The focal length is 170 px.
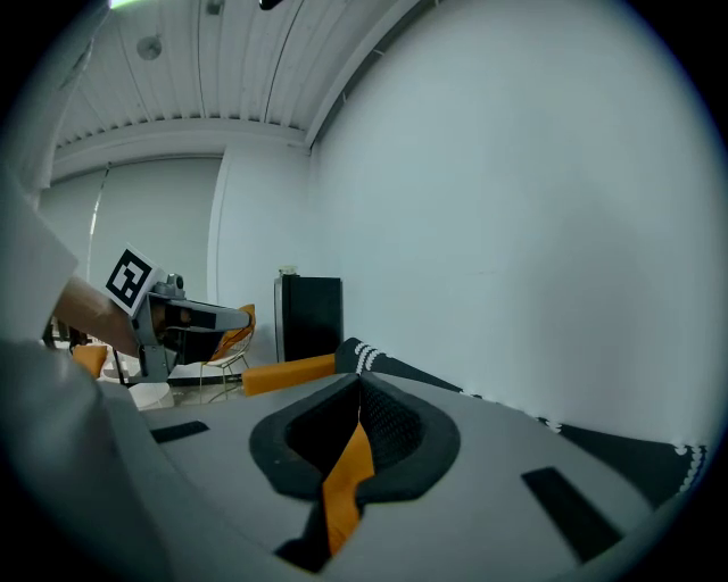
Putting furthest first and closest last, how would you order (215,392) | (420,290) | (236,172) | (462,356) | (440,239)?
(236,172), (215,392), (420,290), (440,239), (462,356)

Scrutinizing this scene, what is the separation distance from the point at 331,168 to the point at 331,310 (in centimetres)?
122.4

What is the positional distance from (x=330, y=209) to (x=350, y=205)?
36.3 centimetres

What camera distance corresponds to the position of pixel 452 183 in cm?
47.8

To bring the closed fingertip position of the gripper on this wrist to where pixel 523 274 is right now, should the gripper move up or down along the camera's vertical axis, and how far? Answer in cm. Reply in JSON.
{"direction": "up", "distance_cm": 8.4}

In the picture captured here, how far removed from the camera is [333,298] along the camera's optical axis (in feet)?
3.73

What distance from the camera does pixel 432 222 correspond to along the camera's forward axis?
559 mm

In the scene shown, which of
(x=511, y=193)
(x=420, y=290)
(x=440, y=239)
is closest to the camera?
(x=511, y=193)

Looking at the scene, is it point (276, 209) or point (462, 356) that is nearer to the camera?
point (462, 356)

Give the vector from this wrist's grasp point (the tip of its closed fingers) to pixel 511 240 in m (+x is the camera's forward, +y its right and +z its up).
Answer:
(0.245, 0.385, 0.172)

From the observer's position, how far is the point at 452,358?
1.648 feet

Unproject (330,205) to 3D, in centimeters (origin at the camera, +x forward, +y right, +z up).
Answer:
(133.4, -26.9, 67.8)

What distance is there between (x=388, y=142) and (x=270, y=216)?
4.403ft

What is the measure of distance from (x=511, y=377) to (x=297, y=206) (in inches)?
80.72

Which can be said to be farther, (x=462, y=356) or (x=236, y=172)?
(x=236, y=172)

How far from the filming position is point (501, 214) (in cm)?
36.6

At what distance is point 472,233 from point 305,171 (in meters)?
2.00

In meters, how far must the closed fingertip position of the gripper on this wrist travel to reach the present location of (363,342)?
0.88

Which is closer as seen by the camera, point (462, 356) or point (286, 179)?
point (462, 356)

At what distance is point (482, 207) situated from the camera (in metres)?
0.41

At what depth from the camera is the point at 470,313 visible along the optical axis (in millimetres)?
457

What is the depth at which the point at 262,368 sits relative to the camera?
80.2 cm

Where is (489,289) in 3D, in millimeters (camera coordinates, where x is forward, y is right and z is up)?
(408, 345, -6)

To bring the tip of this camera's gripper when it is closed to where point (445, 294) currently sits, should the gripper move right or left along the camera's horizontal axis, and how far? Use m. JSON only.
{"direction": "right", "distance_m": 0.276}

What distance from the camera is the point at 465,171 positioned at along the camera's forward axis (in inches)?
17.01

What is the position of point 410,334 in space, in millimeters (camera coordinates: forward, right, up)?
(664, 188, -191)

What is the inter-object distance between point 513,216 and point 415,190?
0.38 meters
